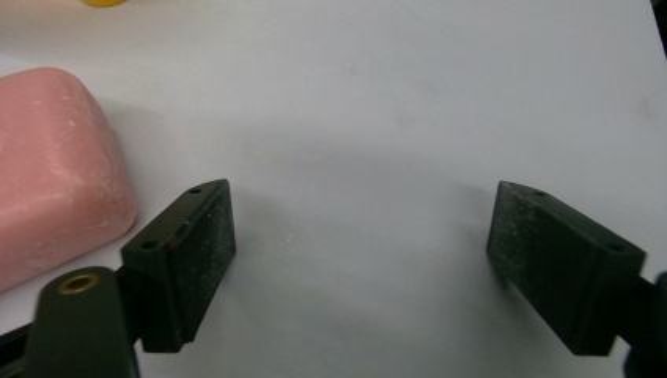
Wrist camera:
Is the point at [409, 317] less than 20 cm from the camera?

Yes

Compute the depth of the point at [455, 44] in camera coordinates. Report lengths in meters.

It's 0.144 m away.

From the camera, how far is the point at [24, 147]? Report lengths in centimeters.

Maybe 8.5 cm.

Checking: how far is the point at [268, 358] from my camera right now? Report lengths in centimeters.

It's about 9.1 cm away.

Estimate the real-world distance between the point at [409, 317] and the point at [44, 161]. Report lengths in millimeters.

The distance is about 103 mm.

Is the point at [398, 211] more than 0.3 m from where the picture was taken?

No

